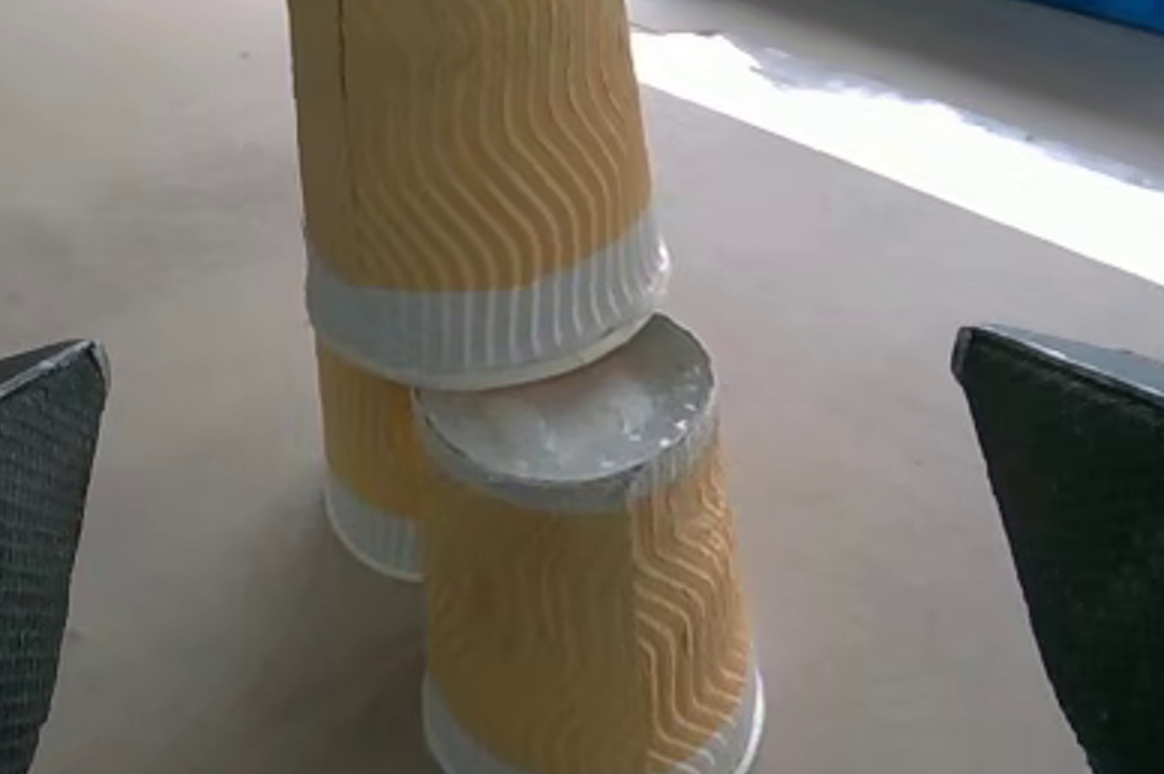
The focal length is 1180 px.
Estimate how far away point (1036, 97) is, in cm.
43.3
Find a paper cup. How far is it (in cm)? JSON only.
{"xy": [484, 241], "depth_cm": 19.7}
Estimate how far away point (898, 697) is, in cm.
22.6
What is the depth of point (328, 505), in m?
0.296
